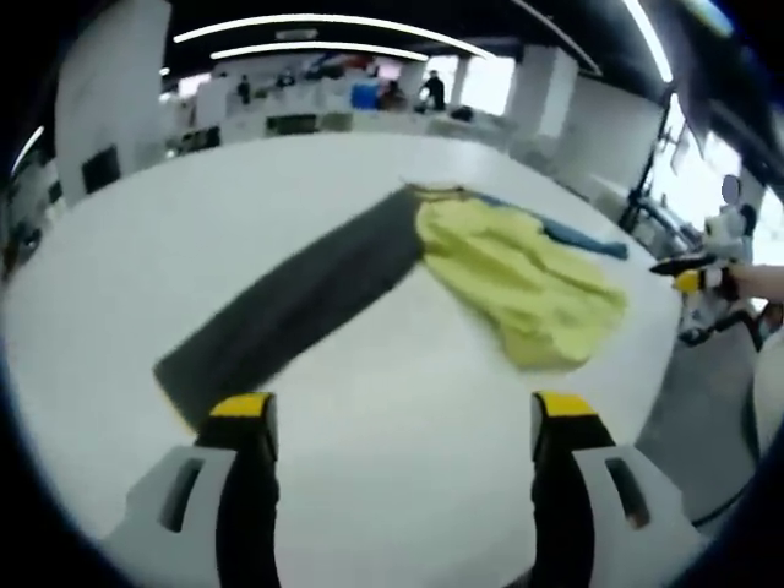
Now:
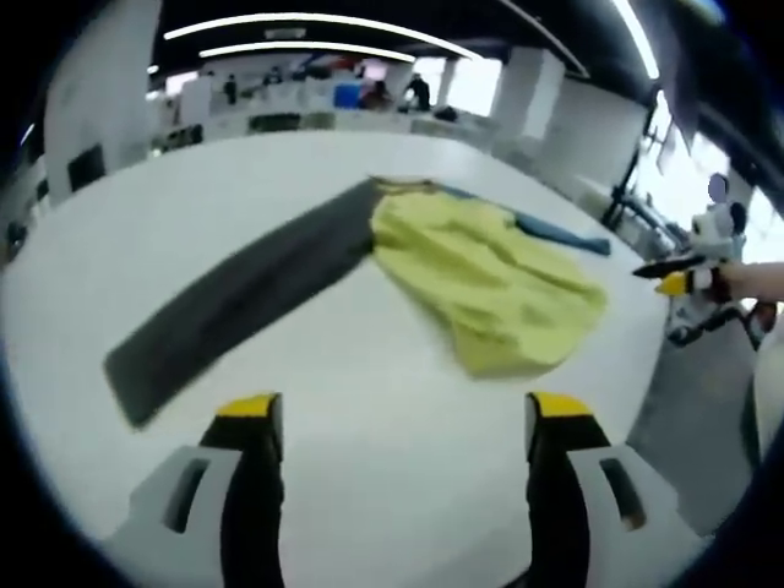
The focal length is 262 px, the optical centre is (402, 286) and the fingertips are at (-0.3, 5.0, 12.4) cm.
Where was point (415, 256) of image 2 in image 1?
[460, 263]
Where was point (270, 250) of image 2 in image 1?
[323, 257]
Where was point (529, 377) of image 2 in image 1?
[564, 371]
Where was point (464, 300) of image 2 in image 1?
[510, 304]
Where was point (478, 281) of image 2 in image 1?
[515, 285]
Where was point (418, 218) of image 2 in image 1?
[460, 226]
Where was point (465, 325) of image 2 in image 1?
[512, 327]
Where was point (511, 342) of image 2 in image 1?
[548, 341]
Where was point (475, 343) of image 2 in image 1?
[520, 342]
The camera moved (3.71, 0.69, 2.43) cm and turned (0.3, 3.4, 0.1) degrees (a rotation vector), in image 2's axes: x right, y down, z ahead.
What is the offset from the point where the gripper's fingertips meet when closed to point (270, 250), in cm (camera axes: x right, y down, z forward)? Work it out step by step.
Match in image 1: (323, 257)
Lens distortion: too large to triangulate
Estimated depth ≈ 25.3 cm
Right of the camera ≈ -14.2 cm
Down from the camera ≈ -3.9 cm
Offset = (right, down, depth) − fingertips = (-14.2, -3.9, 25.3) − (-0.3, 5.0, 12.4) = (-13.9, -8.9, 12.9) cm
Between the fingers? no
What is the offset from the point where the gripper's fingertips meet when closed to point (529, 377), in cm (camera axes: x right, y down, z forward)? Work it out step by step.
Match in image 1: (564, 371)
Lens distortion: too large to triangulate
Estimated depth ≈ 19.7 cm
Right of the camera ≈ 11.0 cm
Down from the camera ≈ 7.9 cm
Offset = (right, down, depth) − fingertips = (11.0, 7.9, 19.7) − (-0.3, 5.0, 12.4) = (11.3, 2.9, 7.3) cm
Between the fingers? no
